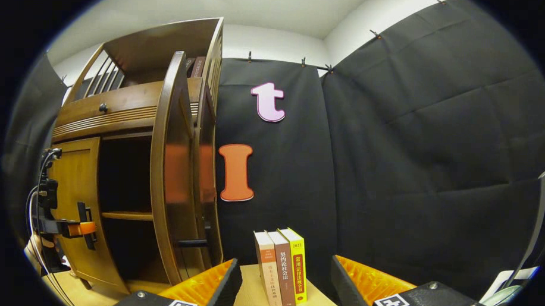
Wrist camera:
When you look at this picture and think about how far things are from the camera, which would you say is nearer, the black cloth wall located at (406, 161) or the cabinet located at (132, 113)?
cabinet

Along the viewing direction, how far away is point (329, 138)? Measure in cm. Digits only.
120.1

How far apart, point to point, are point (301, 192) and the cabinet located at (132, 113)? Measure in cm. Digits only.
95.2

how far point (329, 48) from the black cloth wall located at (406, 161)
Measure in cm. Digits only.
230.6

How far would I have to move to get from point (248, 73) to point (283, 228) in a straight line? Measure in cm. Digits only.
116.1

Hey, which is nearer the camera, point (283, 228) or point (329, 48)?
point (283, 228)

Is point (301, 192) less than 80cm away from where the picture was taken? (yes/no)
no

